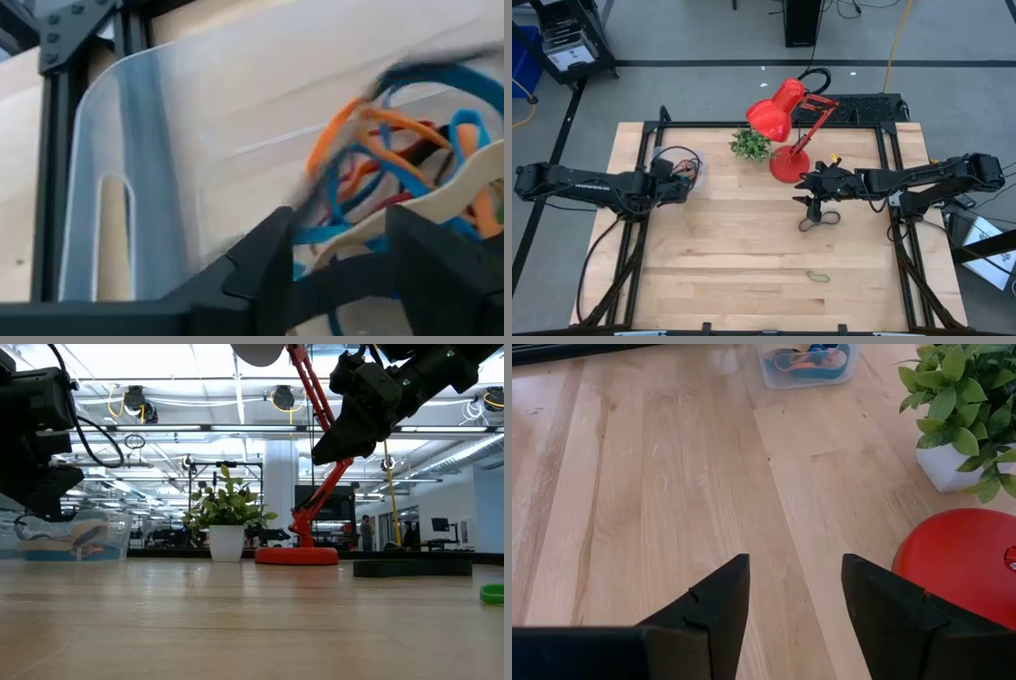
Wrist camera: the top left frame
Operator: To point the jaws dead-on at the bin at (151, 90), how much should they move horizontally and vertically in the gripper frame? A rough figure will do.
Robot: 11cm to the left, 1cm up
Operator: What distance separates the bin at (151, 90) from the camera? A rough figure will do.
Robot: roughly 25cm
